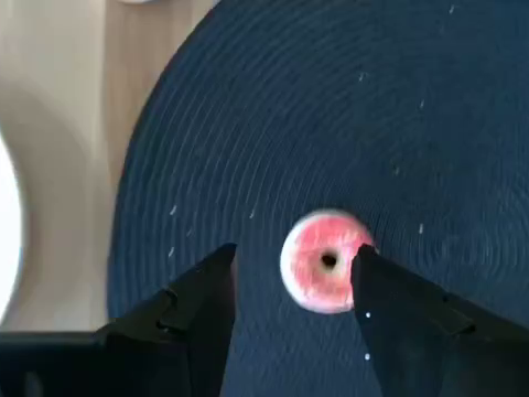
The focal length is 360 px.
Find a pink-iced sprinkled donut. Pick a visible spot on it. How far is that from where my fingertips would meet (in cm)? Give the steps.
Where the fingertips would meet: at (301, 264), depth ≈ 11.0 cm
Pink-iced sprinkled donut: at (327, 236), depth ≈ 15.1 cm
Forward = object depth − fingertip depth = 15.1 − 11.0 = 4.1 cm
Right of the fingertips ≈ 1.5 cm
Down from the fingertips ≈ -0.5 cm
Distance = √(forward² + right² + down²) = √(4.1² + 1.5² + (-0.5)²) = 4.4 cm
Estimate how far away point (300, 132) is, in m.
0.174
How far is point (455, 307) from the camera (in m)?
0.069
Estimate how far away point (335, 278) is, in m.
0.153
